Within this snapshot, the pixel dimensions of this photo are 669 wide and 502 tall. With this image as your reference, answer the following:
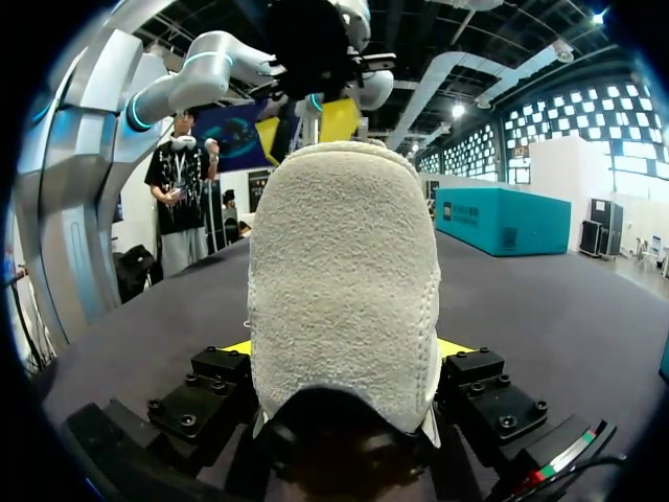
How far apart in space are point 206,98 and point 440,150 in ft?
25.178

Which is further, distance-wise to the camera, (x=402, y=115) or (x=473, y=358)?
(x=402, y=115)

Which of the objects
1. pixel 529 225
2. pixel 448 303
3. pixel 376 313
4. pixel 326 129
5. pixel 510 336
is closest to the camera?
pixel 376 313

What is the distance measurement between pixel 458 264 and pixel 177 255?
1468 mm

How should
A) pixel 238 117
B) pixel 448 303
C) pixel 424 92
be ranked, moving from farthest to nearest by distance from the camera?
pixel 424 92 > pixel 238 117 > pixel 448 303

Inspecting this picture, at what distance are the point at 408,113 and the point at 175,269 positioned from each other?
7.012 metres

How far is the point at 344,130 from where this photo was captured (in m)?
0.120

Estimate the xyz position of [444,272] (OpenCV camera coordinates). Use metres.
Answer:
(0.148, 0.024, 0.317)

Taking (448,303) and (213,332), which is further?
(448,303)

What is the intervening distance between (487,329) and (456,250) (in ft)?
0.989

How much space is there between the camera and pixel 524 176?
4348mm

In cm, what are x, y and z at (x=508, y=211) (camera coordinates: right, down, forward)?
(32.3, -9.2, 35.3)

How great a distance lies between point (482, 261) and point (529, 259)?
0.438 feet

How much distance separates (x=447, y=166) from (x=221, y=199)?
6662mm

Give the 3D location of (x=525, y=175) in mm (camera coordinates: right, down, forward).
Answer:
(4881, -2264, 4311)

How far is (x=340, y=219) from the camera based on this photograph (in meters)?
0.053

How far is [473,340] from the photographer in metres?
0.156

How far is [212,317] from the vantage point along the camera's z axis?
20.0 centimetres

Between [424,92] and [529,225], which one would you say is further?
[424,92]

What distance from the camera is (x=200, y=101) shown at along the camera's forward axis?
31.5cm

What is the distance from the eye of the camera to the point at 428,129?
6.226 m

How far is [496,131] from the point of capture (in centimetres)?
477.8

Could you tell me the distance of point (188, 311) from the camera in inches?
8.14
